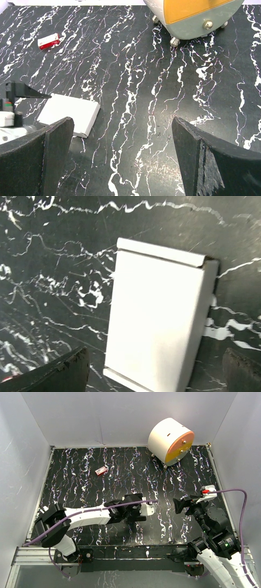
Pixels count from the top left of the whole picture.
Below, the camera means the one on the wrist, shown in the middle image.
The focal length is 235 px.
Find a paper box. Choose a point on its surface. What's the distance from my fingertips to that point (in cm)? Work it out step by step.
Where the fingertips would meet: at (155, 350), depth ≈ 14.9 cm
Paper box: at (159, 320), depth ≈ 19.0 cm
Forward = object depth − fingertip depth = 19.0 − 14.9 = 4.1 cm
Right of the fingertips ≈ 0.2 cm
Down from the fingertips ≈ -1.9 cm
Total distance = √(forward² + right² + down²) = √(4.1² + 0.2² + (-1.9)²) = 4.5 cm
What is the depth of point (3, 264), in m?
0.354
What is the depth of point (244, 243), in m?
0.172
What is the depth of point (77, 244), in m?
0.261
